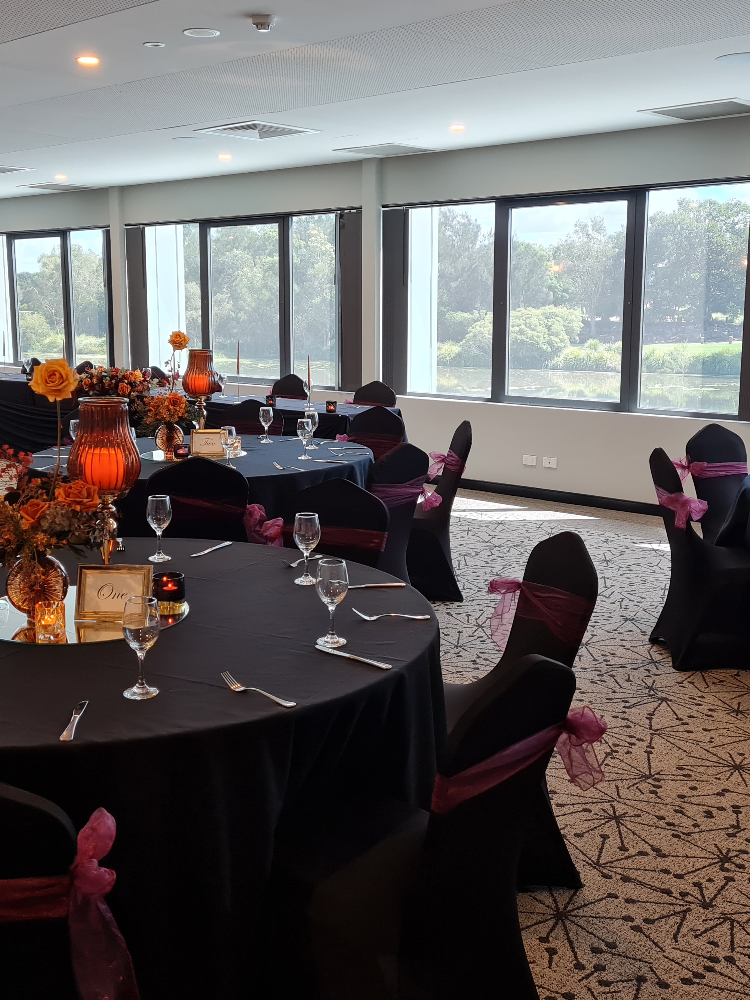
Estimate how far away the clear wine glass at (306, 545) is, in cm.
327.4
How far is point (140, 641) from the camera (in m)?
2.303
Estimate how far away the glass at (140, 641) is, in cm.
234.3
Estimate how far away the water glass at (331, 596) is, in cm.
265.8
